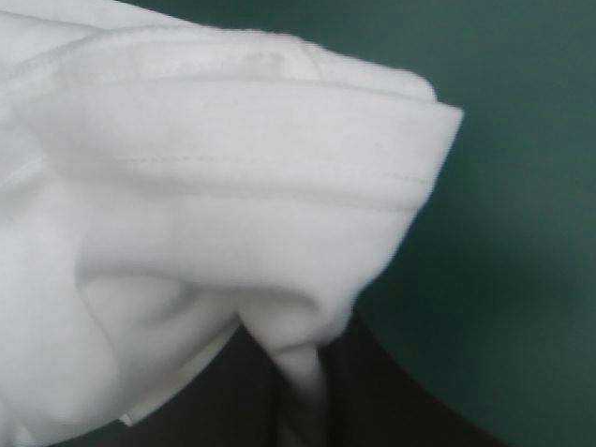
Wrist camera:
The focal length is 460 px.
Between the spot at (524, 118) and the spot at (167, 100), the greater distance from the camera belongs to the spot at (524, 118).
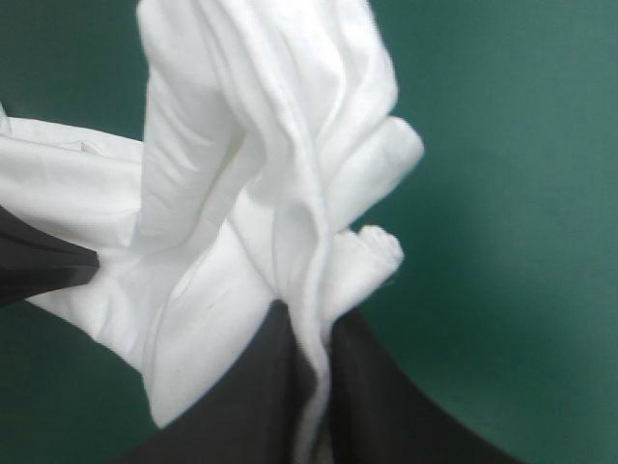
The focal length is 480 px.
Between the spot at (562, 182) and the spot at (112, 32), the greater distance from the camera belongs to the spot at (112, 32).
